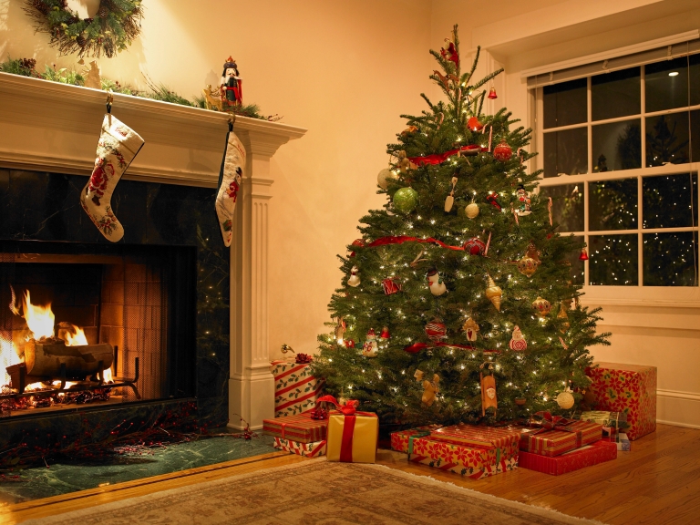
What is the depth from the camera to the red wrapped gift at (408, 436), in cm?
334.6
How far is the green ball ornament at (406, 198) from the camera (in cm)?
341.0
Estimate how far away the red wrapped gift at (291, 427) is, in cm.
343.0
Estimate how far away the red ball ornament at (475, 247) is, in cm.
323.2
